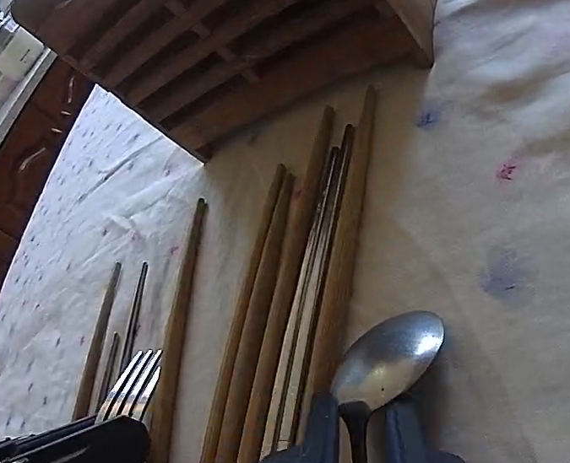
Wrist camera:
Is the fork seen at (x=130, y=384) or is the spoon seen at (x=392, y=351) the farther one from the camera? The fork.
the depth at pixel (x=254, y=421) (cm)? Approx. 15.1 centimeters.
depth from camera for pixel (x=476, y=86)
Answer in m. Approx. 0.169 meters.
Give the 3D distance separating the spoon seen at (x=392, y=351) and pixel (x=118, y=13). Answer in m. Approx. 0.178 meters.
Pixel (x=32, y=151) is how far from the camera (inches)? Approx. 48.6 inches.
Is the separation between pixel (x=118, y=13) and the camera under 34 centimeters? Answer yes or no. Yes.
